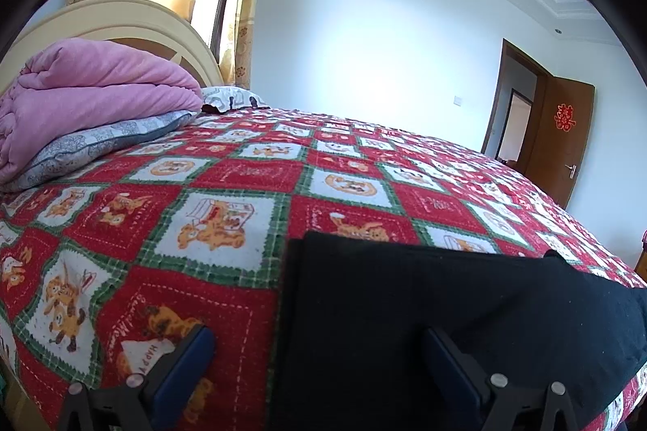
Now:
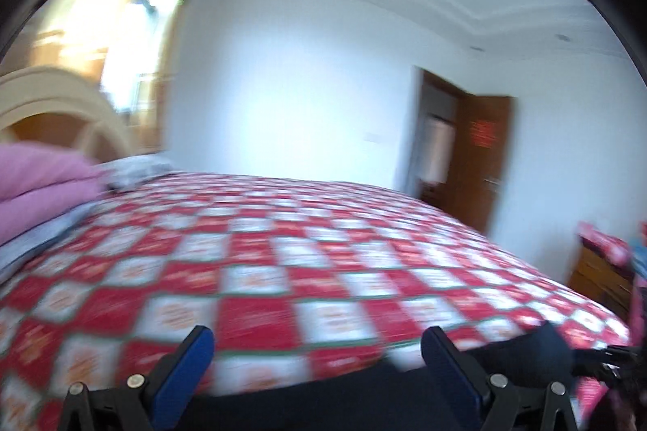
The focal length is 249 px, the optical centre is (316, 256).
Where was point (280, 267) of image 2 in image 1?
[424, 173]
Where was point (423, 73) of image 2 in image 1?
[509, 46]
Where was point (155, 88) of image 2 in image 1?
[235, 29]
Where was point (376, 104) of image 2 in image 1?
[462, 68]
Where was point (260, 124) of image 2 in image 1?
[346, 73]
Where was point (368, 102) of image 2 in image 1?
[454, 66]
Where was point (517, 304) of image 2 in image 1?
[607, 266]
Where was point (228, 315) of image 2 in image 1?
[400, 191]
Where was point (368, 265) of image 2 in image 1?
[491, 196]
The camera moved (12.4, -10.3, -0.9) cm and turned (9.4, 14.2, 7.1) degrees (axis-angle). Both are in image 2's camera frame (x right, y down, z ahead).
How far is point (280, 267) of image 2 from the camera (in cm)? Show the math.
Match in image 1: (424, 173)
Lens distortion: too large to triangulate
Depth by eye ≈ 41.0 cm
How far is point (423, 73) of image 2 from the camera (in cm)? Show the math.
Match in image 1: (509, 46)
Lens distortion: too large to triangulate
Depth by eye ≈ 209.3 cm
